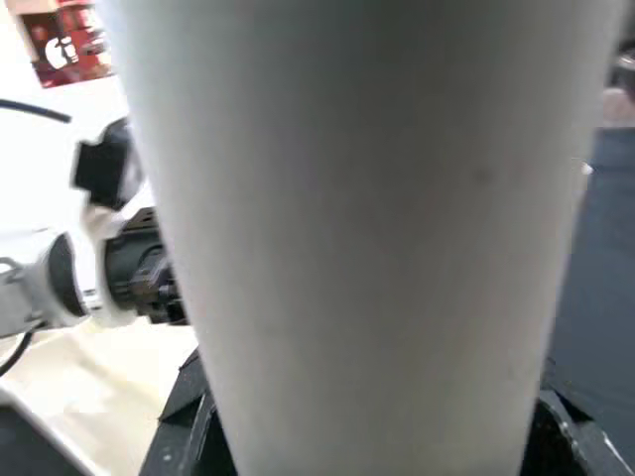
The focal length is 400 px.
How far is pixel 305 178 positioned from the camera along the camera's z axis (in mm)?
40

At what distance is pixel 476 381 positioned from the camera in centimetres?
5.2

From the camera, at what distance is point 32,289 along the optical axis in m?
0.207

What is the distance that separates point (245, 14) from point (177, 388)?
5.8cm

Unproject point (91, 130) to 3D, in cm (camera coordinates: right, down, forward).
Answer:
(-10.9, -4.8, 19.1)

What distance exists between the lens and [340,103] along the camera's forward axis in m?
0.037

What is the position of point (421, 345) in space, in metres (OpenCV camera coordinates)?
(0.012, 0.014, 0.047)

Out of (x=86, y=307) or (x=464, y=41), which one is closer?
(x=464, y=41)

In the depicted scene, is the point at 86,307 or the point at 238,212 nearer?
the point at 238,212

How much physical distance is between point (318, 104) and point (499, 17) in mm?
17

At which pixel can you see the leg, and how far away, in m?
(377, 228), 0.041 m

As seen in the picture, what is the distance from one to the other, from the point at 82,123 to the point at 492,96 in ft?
0.669

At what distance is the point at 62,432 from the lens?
9.86 inches

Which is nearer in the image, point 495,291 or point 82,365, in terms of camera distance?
point 495,291

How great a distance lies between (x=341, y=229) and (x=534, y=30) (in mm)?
25

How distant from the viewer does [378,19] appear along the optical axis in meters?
0.034

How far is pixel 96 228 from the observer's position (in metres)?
0.199

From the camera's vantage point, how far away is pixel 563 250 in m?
0.049
